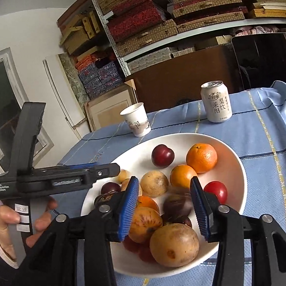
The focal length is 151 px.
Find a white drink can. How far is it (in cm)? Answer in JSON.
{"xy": [216, 101], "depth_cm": 31.2}
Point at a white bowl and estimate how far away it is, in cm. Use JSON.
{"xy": [237, 168], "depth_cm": 17.8}
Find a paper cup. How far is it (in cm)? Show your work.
Pixel: (136, 119)
Edge pixels: (128, 126), (146, 114)
Apparent size = √((146 − 128)² + (126 − 114)²) = 22 px
Physical size ≈ 6.0 cm
Depth = focal length × physical size ÷ apparent size = 151 × 6.0 ÷ 22 = 41.2 cm
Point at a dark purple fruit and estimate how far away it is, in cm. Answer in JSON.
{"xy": [177, 204], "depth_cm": 16.4}
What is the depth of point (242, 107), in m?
0.36
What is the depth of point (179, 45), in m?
1.08
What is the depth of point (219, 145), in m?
0.23
